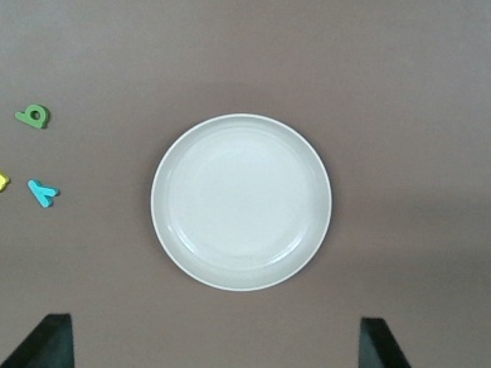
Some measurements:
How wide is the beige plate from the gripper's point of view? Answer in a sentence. The beige plate measures 199 mm across.
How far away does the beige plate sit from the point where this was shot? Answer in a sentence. The beige plate is at a depth of 555 mm.
